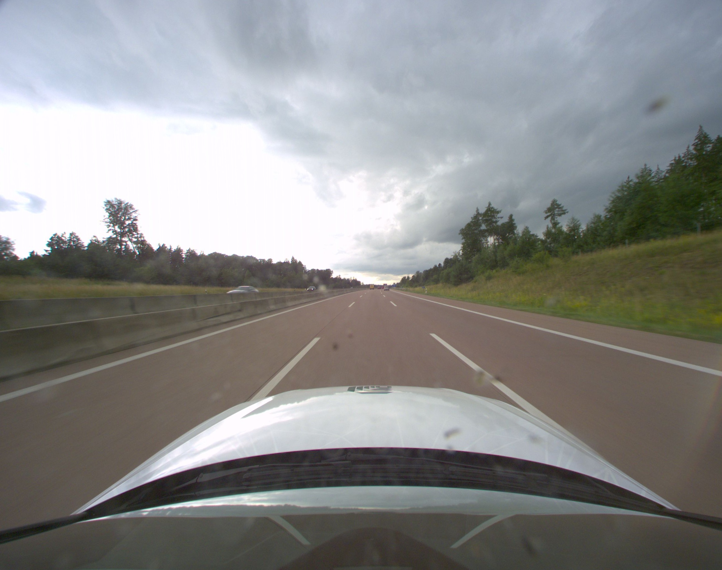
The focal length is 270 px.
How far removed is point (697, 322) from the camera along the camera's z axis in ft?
31.0

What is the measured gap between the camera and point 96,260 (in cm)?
5091

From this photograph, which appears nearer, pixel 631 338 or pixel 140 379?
pixel 140 379

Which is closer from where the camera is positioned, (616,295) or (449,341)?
(449,341)

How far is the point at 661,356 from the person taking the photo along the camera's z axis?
218 inches

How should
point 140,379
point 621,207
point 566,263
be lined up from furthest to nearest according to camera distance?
point 621,207 > point 566,263 > point 140,379

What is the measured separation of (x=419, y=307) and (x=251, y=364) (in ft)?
48.7

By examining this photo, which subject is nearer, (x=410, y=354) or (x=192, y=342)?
(x=410, y=354)

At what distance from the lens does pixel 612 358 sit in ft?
17.6

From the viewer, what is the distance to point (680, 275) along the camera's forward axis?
13556 mm

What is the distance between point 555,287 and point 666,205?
1383 cm

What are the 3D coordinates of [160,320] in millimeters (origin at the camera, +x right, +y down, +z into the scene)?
(-6261, 1109, 8226)

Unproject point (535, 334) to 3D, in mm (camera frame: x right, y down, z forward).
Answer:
(5117, 1513, 8155)

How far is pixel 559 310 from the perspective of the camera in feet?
51.3

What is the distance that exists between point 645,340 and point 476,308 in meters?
9.83

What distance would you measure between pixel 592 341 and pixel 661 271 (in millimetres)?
12929

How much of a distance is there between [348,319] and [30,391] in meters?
9.11

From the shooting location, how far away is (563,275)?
895 inches

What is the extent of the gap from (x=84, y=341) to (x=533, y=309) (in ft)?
59.3

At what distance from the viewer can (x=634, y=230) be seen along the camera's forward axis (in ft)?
86.3

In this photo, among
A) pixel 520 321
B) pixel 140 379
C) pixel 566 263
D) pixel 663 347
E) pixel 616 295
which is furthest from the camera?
pixel 566 263

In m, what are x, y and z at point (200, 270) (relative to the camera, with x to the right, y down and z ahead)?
(-47.10, -3.73, 76.94)

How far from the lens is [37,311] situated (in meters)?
7.03
